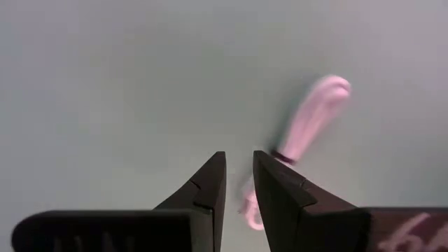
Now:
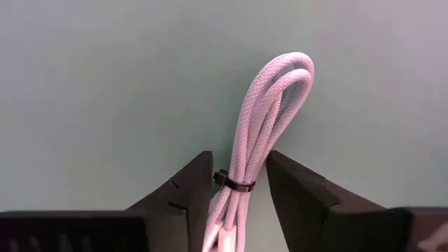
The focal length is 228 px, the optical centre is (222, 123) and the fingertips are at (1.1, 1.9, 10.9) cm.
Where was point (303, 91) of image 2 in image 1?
[338, 106]
